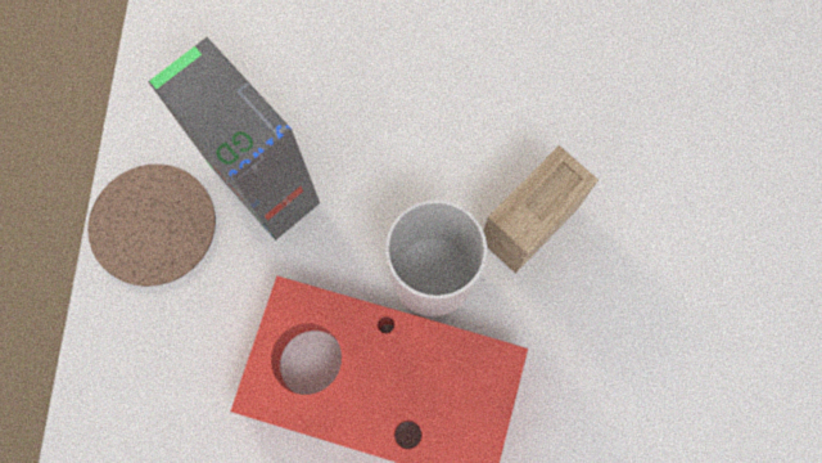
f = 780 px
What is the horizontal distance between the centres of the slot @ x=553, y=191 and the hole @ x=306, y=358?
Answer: approx. 199 millimeters
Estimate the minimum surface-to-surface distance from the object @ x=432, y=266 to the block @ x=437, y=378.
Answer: approx. 6 millimeters
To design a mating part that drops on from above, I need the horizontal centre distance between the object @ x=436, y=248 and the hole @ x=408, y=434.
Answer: approx. 114 millimeters
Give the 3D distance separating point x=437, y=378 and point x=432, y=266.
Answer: approx. 90 millimeters
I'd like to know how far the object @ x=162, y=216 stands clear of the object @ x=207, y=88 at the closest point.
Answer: approx. 14 millimeters
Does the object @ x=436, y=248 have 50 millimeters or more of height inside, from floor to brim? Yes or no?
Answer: yes
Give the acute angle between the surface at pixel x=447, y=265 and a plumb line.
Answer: approx. 90°
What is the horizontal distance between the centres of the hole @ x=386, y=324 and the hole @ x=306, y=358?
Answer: approx. 58 millimeters
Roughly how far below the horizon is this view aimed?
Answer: approx. 75°
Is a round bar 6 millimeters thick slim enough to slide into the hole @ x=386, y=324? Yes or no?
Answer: yes
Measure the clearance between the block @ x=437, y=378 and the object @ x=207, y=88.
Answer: approx. 35 millimeters
